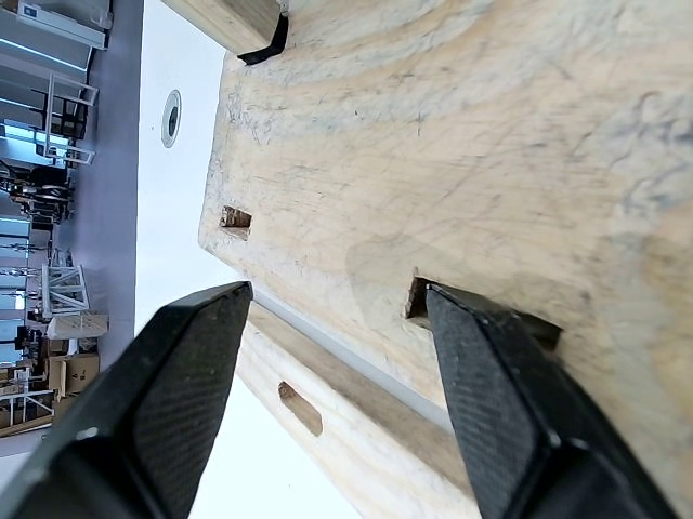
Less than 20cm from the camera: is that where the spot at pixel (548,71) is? Yes
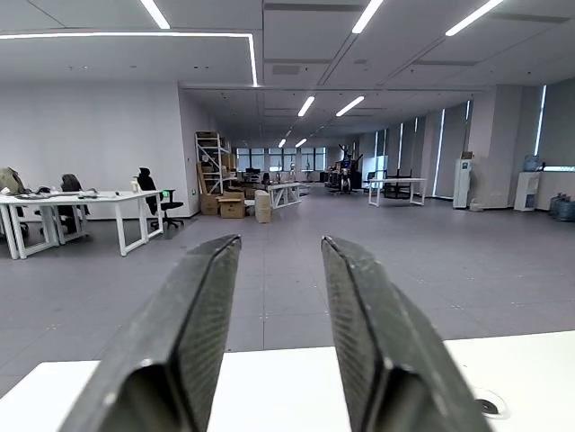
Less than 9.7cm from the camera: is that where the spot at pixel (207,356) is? Yes
